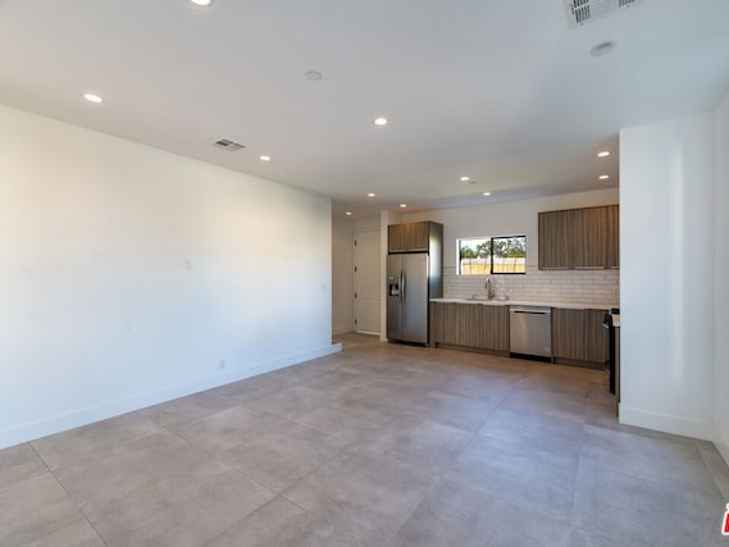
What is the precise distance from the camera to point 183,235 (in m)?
4.03

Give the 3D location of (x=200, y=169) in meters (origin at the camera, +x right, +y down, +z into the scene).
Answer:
(-2.01, -1.27, 4.18)

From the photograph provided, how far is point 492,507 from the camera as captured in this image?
6.54 ft

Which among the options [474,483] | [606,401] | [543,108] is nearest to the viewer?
[474,483]

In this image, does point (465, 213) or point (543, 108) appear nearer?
point (543, 108)

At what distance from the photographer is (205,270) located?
426 cm

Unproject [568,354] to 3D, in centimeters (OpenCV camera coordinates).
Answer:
(316, 125, 511)

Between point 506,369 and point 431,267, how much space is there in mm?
2419

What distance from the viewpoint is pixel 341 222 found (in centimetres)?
835

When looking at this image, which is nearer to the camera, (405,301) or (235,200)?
(235,200)

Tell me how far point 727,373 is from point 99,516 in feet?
14.5

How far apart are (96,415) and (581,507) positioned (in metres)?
4.09

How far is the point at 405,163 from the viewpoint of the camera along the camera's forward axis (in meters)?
4.14

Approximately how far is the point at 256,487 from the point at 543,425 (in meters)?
2.52

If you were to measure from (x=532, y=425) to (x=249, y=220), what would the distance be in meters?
4.19

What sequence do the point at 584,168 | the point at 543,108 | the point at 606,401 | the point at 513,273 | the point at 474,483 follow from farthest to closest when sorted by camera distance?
the point at 513,273
the point at 584,168
the point at 606,401
the point at 543,108
the point at 474,483

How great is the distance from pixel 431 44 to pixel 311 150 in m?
2.00

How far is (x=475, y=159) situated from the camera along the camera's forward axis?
3989 mm

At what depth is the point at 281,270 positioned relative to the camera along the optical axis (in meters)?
5.23

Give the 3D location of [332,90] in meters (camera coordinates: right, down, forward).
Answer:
(-0.24, -1.37, 2.52)

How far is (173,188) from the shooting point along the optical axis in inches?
155

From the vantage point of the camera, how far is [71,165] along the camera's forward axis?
3.21 metres

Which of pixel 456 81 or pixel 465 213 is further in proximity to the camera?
pixel 465 213
